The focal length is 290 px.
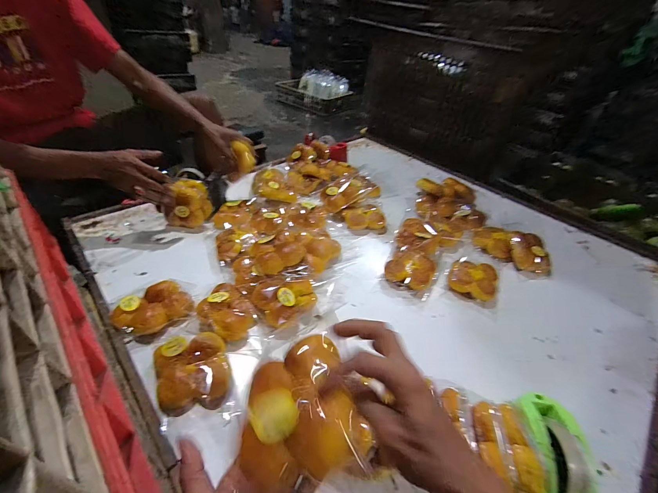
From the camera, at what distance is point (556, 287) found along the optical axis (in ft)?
2.435

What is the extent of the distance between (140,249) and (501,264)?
3.088 ft

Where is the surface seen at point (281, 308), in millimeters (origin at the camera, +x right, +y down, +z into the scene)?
(-92, 119, 559)

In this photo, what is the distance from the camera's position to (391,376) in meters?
0.226

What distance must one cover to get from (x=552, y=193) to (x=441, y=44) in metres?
0.779

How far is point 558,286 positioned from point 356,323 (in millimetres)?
728

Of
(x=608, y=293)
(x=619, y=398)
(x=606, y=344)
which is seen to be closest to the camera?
(x=619, y=398)

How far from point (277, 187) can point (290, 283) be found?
0.401m

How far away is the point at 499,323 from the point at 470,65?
949 mm

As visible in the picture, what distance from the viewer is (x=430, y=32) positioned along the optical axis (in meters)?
1.051

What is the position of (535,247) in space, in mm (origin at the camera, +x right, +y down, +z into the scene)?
(555, 2, 779)

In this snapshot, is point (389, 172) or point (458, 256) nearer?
point (458, 256)

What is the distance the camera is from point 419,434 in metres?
0.213

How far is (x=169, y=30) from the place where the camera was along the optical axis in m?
1.587

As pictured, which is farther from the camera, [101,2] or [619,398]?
[101,2]

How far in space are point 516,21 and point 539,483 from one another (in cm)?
123.6

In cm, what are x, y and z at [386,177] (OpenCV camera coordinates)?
(21.8, -26.1, 110.3)

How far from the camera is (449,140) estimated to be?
129.3cm

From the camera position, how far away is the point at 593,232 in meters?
0.946

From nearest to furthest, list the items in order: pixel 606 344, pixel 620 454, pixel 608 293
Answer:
pixel 620 454 < pixel 606 344 < pixel 608 293

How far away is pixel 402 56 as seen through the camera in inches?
48.39

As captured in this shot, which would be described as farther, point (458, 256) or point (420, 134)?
point (420, 134)

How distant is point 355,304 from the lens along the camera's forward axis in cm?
64.5
